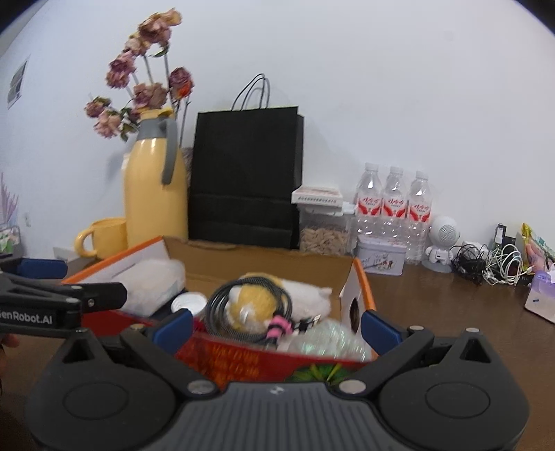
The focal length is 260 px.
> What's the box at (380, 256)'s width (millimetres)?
Probably around 71 millimetres.
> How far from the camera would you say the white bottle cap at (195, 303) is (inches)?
It's 11.2 inches away.
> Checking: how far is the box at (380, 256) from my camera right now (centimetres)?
Estimated at 49.7 centimetres.
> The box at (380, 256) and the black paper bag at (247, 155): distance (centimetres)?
About 35.2 centimetres, straight-line.
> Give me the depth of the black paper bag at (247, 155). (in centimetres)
It's 53.2 centimetres away.
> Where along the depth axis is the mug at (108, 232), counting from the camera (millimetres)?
The mug at (108, 232) sits about 468 millimetres away.
